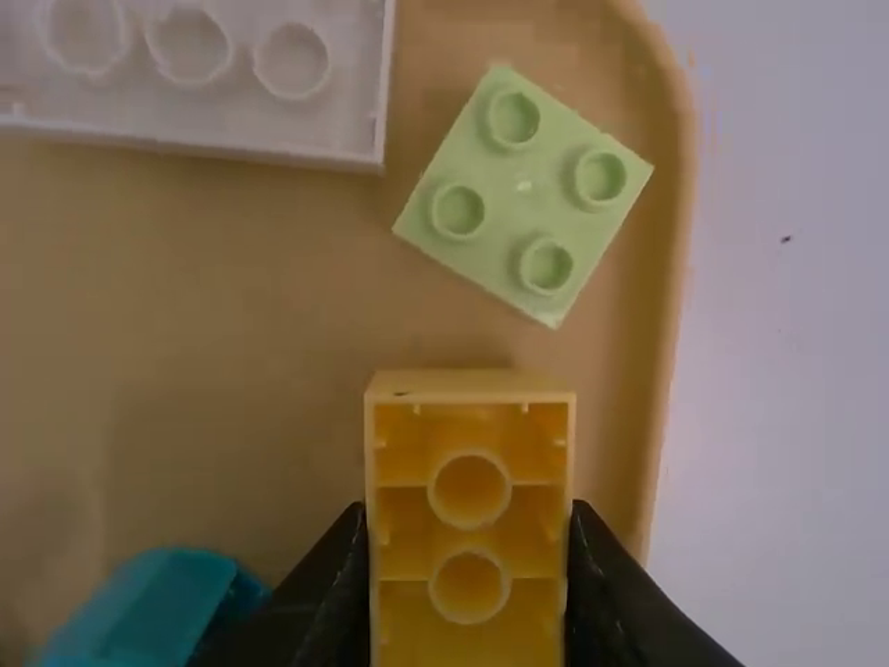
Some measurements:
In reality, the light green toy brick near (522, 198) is 32 mm wide.
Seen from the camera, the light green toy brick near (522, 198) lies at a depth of 88 mm.
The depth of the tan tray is 103 mm.
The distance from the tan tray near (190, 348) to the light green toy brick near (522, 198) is 68 mm.
